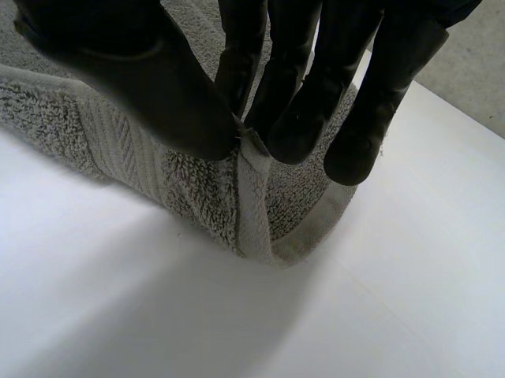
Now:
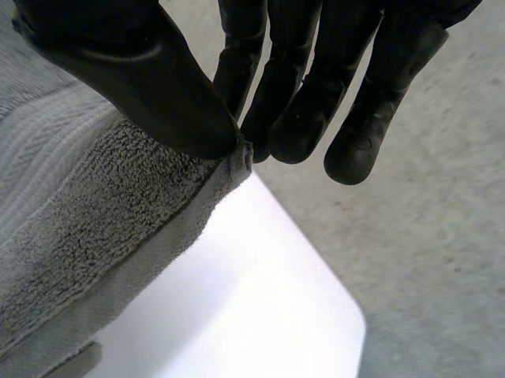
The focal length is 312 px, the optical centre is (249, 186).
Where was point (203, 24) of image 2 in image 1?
out of view
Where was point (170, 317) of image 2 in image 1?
[423, 207]
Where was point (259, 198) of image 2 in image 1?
[430, 100]
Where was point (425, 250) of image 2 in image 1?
out of view
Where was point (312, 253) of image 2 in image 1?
out of view
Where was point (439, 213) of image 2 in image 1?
out of view
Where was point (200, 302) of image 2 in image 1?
[443, 193]
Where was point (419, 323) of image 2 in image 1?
out of view
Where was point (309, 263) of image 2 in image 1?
out of view
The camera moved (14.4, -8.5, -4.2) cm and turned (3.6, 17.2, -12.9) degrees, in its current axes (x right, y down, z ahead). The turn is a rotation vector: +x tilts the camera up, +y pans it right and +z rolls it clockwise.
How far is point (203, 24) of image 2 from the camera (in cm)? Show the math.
Same point in image 1: out of view, so can't triangulate
Estimated depth ≈ 71.1 cm
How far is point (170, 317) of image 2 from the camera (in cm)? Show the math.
Same point in image 1: (423, 207)
Lens distortion: small
Corrected for the turn = (423, 207) rotated by (-3.6, -17.2, 12.9) degrees = (307, 248)
Shift in x = 307 − 170 = 137 px
Pixels from centre = 307 − 249 = 58 px
Depth = (focal length × move right − pixels from centre × move ahead) / shift = (312 × 14.4 − 58 × (-4.2)) / 137 = (4492.8 − (-243.6)) / 137 = 4736.4 / 137 = 34.6 cm
